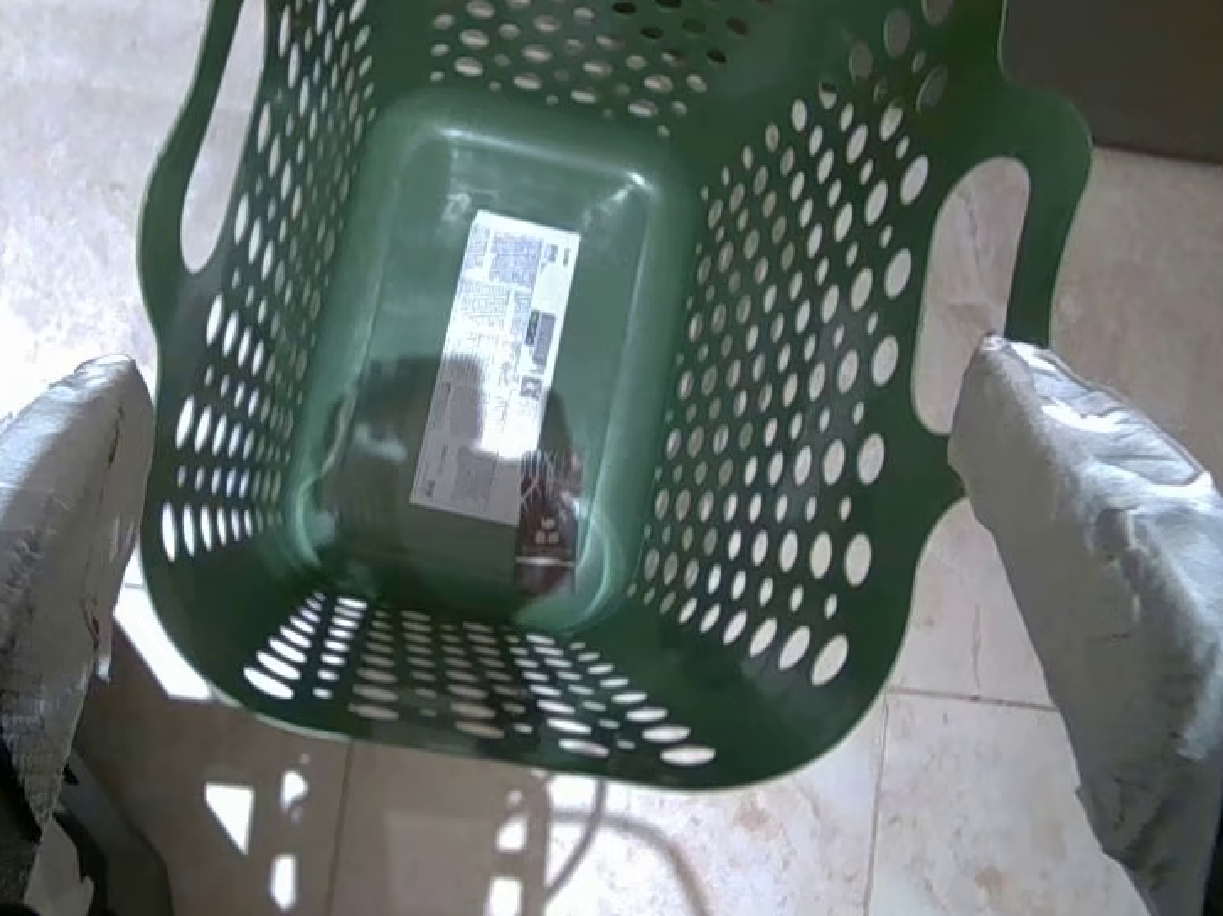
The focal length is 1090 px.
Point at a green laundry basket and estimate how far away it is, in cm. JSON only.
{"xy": [632, 74], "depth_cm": 63.0}
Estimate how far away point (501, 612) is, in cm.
67.8
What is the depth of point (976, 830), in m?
0.69
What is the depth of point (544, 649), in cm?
60.5
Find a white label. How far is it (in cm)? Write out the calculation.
Position in the image: (504, 314)
Endpoints: (463, 513), (529, 223)
Size in pixels = √((529 - 463)² + (513 - 223)²) = 297 px
Physical size ≈ 19.3 cm
Depth = focal length · physical size / size in pixels = 1090 · 19.3 / 297 = 70.8 cm
